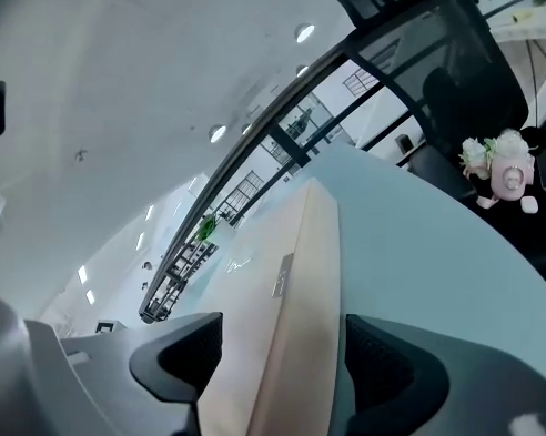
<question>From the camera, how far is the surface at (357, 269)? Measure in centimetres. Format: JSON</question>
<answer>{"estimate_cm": 13.2}</answer>
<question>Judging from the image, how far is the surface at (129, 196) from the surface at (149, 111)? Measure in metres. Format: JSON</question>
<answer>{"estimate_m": 1.710}</answer>
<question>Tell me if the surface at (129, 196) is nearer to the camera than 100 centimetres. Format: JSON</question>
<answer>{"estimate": false}</answer>
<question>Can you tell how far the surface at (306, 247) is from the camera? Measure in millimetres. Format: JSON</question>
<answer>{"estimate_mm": 135}</answer>
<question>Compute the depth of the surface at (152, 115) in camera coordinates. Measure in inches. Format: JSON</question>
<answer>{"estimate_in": 108.4}</answer>
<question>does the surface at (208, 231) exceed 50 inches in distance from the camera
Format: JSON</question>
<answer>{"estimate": false}</answer>
